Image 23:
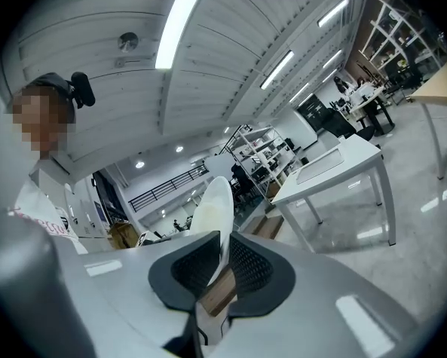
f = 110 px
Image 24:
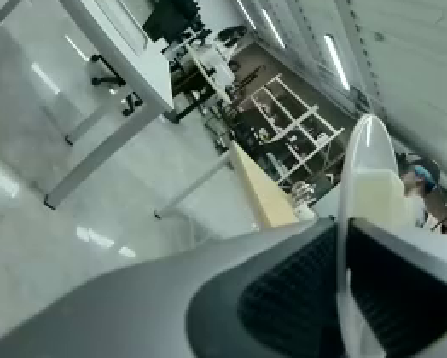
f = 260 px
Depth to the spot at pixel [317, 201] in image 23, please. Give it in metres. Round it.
Depth: 1.2m.
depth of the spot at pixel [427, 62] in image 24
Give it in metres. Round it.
Its depth is about 1.6m.
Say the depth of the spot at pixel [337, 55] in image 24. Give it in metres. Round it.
The spot at pixel [337, 55] in image 24 sits about 2.7m away.
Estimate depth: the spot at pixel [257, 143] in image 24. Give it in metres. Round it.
The spot at pixel [257, 143] in image 24 sits about 3.6m away.
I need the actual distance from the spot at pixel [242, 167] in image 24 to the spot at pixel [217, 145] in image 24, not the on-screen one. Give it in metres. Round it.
Estimated: 2.4m.
